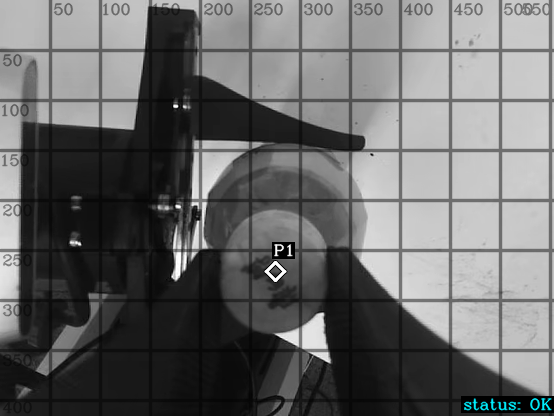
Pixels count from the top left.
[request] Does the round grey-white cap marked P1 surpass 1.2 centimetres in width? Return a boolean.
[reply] true
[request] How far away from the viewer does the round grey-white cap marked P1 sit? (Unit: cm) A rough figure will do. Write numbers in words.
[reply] eleven centimetres
